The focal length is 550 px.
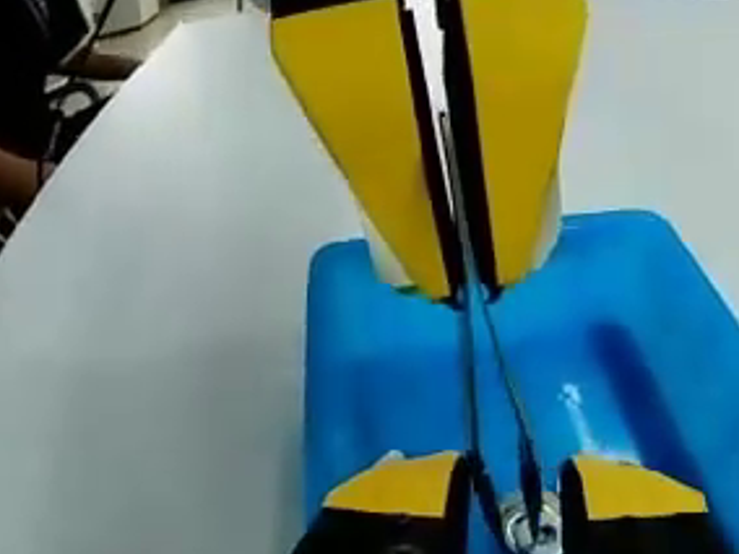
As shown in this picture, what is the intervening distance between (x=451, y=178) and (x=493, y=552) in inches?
4.60

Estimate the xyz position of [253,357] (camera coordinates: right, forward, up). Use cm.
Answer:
(-4.8, 21.9, -3.3)

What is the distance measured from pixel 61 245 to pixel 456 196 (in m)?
0.29

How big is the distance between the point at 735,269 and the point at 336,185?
21.5cm

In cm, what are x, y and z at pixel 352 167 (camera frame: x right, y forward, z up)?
(-0.3, 8.0, 1.6)

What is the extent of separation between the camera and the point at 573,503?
9.0 centimetres

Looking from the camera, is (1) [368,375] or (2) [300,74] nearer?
(2) [300,74]

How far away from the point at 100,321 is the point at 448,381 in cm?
16.7

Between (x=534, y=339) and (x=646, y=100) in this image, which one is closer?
(x=534, y=339)

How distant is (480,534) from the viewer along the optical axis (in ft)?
0.49

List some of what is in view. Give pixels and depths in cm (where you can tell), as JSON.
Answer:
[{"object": "blue container", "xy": [724, 409], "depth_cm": 13.4}, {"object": "washer", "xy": [521, 531], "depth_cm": 14.5}, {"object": "tweezers", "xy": [472, 391]}]

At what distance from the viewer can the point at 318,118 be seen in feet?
0.26

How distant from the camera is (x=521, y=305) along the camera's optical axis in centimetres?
19.6

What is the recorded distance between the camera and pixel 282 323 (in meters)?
0.23

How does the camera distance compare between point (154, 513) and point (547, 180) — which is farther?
point (154, 513)

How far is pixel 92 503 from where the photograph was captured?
0.569 ft

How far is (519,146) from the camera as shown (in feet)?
0.25

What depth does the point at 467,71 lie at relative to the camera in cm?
7.8
